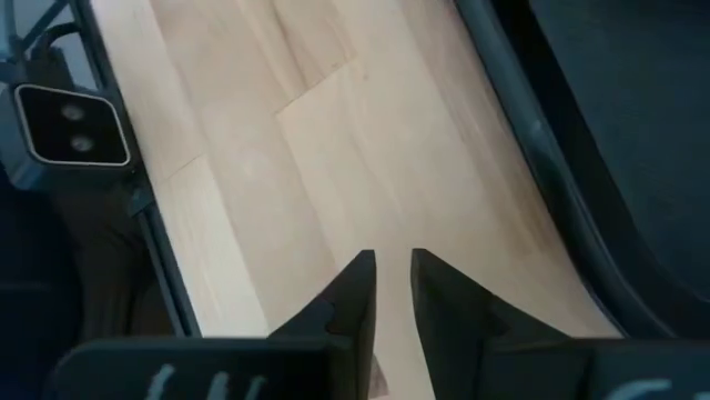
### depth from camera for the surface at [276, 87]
About 178 mm

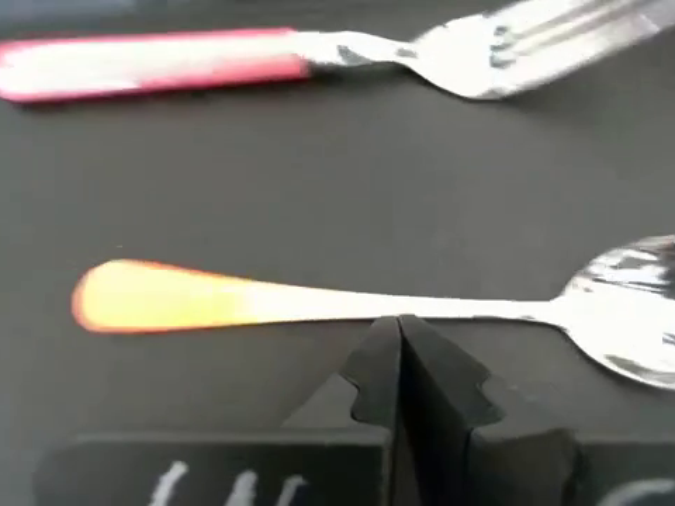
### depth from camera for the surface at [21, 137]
About 136 mm

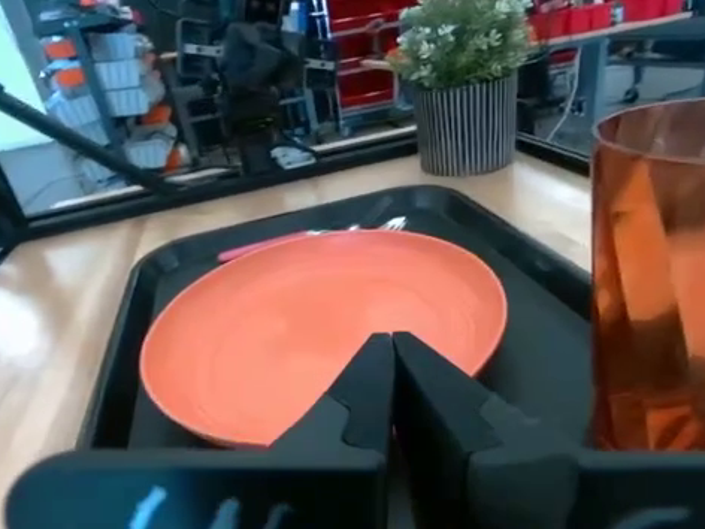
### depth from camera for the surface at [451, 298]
About 350 mm

